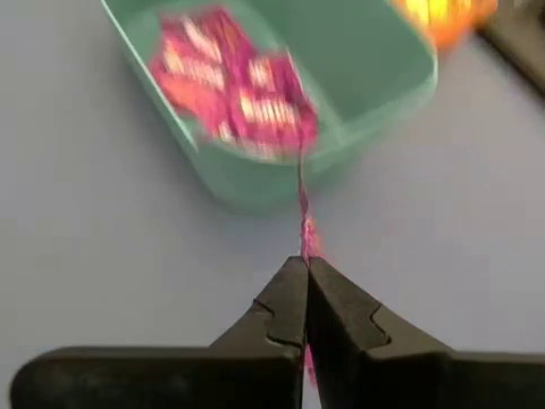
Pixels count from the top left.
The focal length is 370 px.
Prompt: Give me the range from the camera to the spot at pixel column 184, row 42.
Response: The spot at pixel column 184, row 42 sits 35.8 centimetres from the camera.

Prompt: Give me the range from the camera to the spot at pixel column 508, row 192.
Response: The spot at pixel column 508, row 192 sits 37.4 centimetres from the camera.

Prompt: What's the z-distance of the spot at pixel column 408, row 130 from the camera?
Response: The spot at pixel column 408, row 130 lies at roughly 38.3 centimetres from the camera.

Prompt: Estimate the distance between the camera and the spot at pixel column 284, row 115.
Response: Relative to the camera, the spot at pixel column 284, row 115 sits at a depth of 33.4 centimetres.

Prompt: Of the spot at pixel column 468, row 202 and the spot at pixel column 27, row 278, which one is farther from the camera?
Response: Between the spot at pixel column 27, row 278 and the spot at pixel column 468, row 202, the object deeper in the scene is the spot at pixel column 468, row 202.

Prompt: How far off is the spot at pixel column 408, row 130 from the spot at pixel column 184, row 42?
Response: The estimated distance from the spot at pixel column 408, row 130 to the spot at pixel column 184, row 42 is 24.2 centimetres.

Prompt: Tell me the distance from the viewpoint to the spot at pixel column 159, row 46.
Response: In this image, the depth of the spot at pixel column 159, row 46 is roughly 35.1 centimetres.

